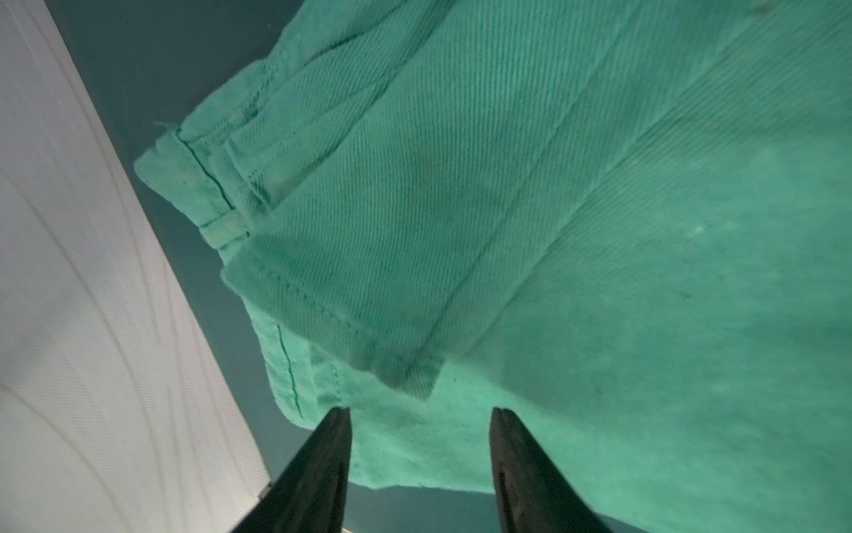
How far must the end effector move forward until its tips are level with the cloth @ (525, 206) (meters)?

0.028 meters from the fingertips.

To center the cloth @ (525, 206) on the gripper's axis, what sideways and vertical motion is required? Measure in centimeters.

Go 3.2 centimeters to the right and 6.0 centimeters up.

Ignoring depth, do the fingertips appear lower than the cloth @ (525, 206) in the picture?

Yes.

